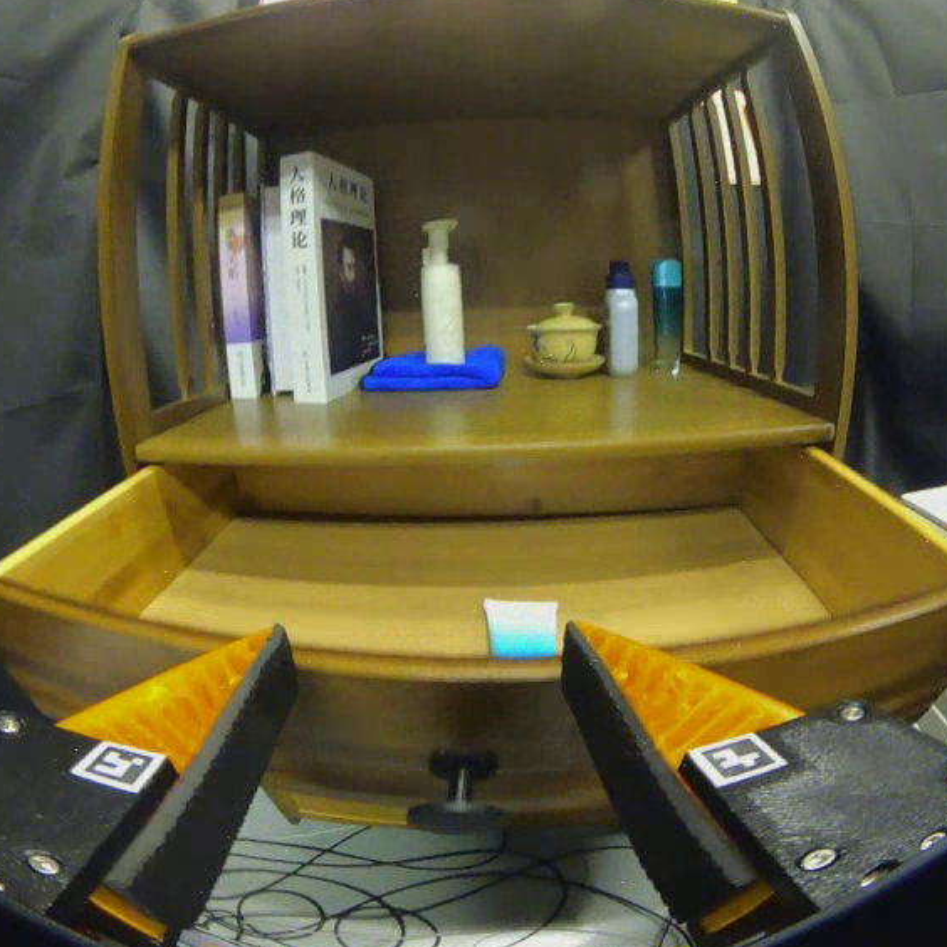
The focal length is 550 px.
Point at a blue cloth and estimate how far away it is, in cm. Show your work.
Position in the image: (402, 370)
Edges: (371, 370), (502, 366)
Apparent size = √((502 - 371)² + (370 - 366)²) = 131 px
Physical size ≈ 13.1 cm
Distance = focal length × physical size / apparent size = 550 × 13.1 / 131 = 55.0 cm
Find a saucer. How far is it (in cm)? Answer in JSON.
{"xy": [544, 366], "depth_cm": 55.9}
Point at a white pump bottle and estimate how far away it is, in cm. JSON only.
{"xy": [440, 274], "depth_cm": 55.8}
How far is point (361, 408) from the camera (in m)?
0.47
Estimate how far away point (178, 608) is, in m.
0.34
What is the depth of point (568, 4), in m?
0.30
